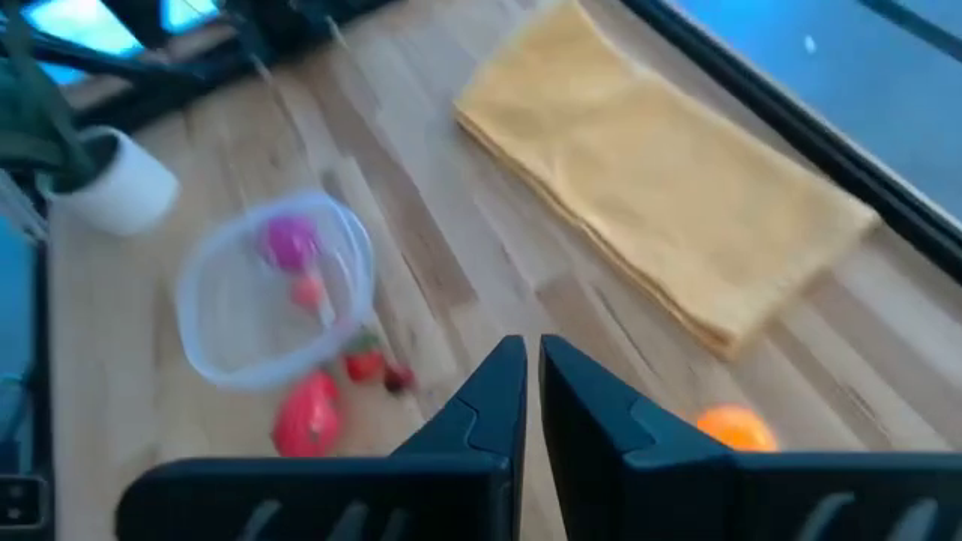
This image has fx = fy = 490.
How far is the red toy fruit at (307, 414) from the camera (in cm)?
36.5
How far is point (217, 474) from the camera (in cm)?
3.6
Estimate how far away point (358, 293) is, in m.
0.458
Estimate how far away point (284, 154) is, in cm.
58.4
